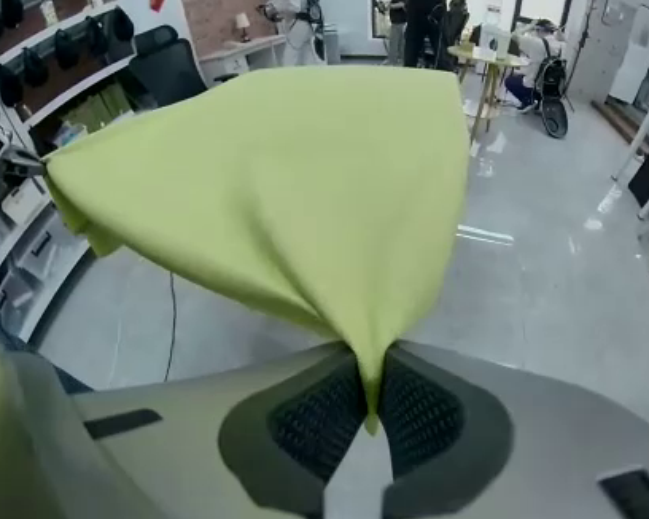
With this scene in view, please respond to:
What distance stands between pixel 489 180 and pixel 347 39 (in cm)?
648.3

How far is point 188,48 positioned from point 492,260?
136.02 inches

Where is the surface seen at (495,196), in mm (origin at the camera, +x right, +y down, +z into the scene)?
(1619, -563, 1913)

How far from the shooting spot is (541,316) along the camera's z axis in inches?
50.41

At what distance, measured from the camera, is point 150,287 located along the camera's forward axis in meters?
1.94

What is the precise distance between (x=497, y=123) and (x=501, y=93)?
61.14 inches

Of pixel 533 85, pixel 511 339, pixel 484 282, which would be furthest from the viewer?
pixel 533 85

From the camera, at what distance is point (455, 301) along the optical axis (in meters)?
1.48

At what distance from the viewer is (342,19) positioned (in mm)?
4838

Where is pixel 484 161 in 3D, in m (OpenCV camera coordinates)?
(1.777, -1.063, 2.210)

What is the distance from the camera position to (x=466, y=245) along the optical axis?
1.69 meters

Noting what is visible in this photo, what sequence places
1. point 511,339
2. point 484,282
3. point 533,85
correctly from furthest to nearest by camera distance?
1. point 533,85
2. point 484,282
3. point 511,339

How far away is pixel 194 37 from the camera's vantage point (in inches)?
106.80

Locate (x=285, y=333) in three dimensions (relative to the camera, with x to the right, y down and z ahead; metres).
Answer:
(-0.256, 0.481, 1.597)

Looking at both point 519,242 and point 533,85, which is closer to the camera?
point 519,242

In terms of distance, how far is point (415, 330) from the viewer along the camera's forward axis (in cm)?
143.8

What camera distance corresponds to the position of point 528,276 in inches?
56.90

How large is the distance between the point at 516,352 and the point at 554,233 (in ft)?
3.95

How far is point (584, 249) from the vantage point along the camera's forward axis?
4.646 feet

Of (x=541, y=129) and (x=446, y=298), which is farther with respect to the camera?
(x=541, y=129)

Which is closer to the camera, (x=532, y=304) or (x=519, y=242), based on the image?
(x=532, y=304)

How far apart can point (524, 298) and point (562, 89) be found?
11.036ft

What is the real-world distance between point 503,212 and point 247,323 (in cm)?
227.6
